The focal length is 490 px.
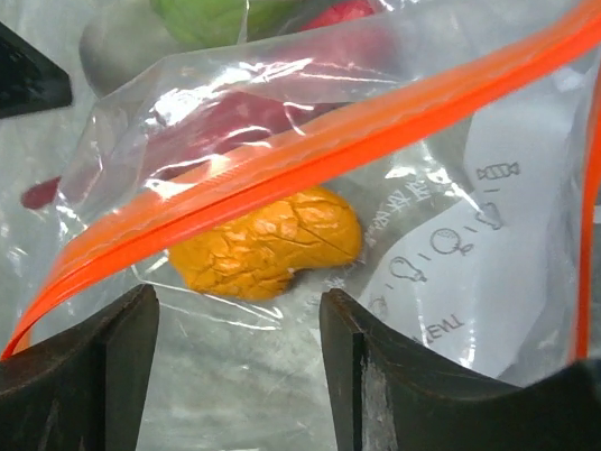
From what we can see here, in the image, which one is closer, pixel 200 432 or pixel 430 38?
pixel 430 38

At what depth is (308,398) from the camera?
0.643 ft

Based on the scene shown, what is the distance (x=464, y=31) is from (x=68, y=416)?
0.172m

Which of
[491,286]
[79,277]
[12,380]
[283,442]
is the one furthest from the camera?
[283,442]

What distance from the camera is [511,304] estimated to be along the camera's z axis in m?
0.160

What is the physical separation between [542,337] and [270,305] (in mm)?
99

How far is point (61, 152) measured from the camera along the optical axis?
0.853 ft

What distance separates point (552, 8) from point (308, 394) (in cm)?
16.2

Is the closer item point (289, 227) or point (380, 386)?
point (380, 386)

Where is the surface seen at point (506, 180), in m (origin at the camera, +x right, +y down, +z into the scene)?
(0.066, -0.015, 0.164)

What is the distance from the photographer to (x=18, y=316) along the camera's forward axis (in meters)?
0.270

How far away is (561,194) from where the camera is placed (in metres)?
0.160

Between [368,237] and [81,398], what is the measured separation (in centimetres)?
12.8

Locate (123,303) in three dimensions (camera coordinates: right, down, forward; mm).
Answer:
(-47, 20, 124)

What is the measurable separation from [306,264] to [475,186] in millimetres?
64

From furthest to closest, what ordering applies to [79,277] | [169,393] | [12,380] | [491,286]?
1. [169,393]
2. [491,286]
3. [79,277]
4. [12,380]

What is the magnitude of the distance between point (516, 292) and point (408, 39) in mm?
94

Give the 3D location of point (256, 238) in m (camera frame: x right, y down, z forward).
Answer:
(-0.016, 0.005, 0.176)

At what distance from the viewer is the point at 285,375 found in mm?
200

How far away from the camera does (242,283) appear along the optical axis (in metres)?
0.182

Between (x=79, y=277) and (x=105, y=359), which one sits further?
(x=79, y=277)

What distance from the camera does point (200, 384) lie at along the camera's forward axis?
21.7 cm

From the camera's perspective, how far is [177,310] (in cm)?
22.4
